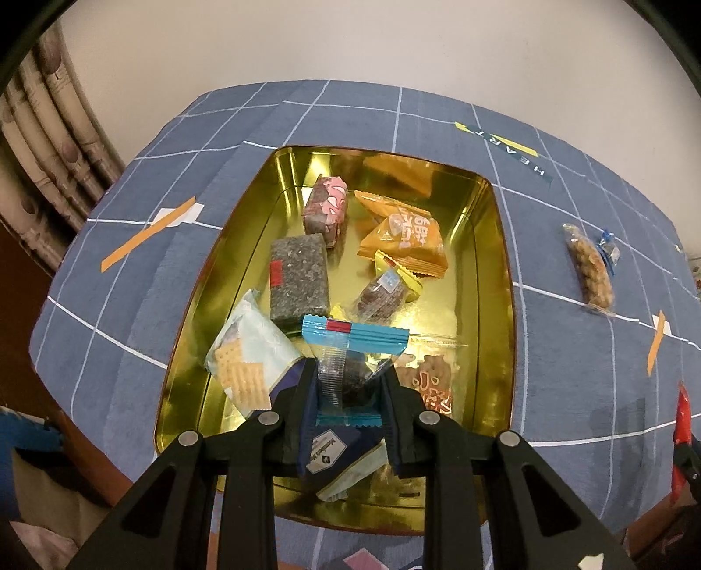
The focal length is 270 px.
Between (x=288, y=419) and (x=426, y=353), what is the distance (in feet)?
0.375

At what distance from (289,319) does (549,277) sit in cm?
22.4

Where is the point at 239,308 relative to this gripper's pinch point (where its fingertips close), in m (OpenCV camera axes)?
(-0.064, -0.029, 0.018)

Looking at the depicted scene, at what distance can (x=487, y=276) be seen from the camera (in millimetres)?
172

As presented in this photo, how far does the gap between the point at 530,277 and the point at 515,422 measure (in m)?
0.123

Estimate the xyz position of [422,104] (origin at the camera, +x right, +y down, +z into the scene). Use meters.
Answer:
(0.112, -0.297, 0.325)

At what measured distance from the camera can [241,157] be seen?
255mm

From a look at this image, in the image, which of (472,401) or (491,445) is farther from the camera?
(472,401)

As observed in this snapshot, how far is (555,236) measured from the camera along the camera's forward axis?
0.219 metres

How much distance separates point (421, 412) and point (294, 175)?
0.690 feet

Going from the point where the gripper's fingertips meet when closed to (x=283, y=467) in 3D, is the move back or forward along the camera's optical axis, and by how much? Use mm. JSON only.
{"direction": "back", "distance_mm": 66}

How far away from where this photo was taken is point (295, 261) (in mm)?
168

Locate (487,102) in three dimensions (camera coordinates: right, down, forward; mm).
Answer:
(239, -339, 329)

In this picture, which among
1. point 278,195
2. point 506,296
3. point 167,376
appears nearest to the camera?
point 167,376

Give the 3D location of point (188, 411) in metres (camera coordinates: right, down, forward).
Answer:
(-0.096, 0.067, 0.131)

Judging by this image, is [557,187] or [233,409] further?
[557,187]

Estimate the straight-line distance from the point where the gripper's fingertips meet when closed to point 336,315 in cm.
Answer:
3.9

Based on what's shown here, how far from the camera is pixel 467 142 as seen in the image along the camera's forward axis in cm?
28.2

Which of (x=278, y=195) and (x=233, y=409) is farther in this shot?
(x=278, y=195)

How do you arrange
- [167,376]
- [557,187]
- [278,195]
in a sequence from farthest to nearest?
[557,187]
[278,195]
[167,376]

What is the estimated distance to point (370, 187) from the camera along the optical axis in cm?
22.0

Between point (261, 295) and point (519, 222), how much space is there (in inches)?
9.76

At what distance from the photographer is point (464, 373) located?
0.164m

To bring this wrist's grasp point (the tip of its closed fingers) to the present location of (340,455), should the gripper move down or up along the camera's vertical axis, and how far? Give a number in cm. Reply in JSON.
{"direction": "down", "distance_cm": 4.6}

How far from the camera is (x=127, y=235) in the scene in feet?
0.720

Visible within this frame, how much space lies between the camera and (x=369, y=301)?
162mm

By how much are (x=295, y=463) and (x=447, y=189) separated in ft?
0.711
